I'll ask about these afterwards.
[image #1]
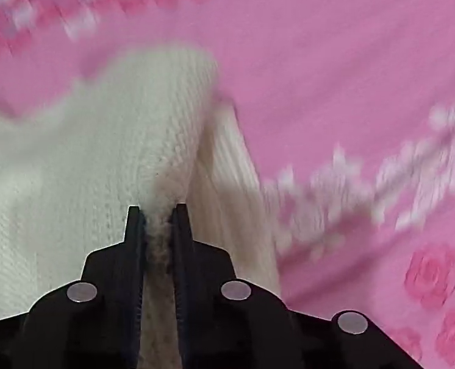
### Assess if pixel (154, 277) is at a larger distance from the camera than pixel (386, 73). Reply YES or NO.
NO

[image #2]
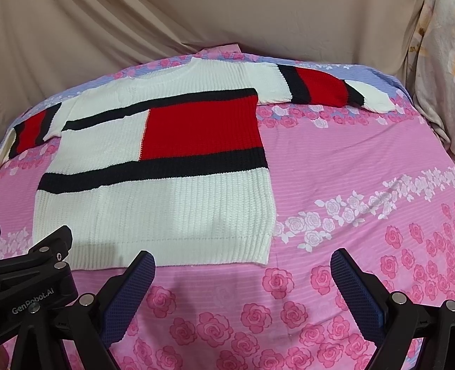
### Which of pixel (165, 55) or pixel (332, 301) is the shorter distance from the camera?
pixel (332, 301)

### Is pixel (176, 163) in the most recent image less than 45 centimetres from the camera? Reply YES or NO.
YES

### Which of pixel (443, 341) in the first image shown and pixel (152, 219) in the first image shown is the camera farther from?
pixel (443, 341) in the first image shown

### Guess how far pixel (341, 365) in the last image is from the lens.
about 15.9 centimetres

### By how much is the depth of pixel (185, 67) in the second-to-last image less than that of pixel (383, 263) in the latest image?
6.2 centimetres

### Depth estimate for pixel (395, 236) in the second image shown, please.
about 25.0 centimetres

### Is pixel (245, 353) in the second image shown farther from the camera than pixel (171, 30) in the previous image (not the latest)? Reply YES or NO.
NO

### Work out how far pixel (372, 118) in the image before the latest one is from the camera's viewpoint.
about 22.6 centimetres

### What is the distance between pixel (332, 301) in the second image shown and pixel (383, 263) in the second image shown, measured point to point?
about 9.5 centimetres

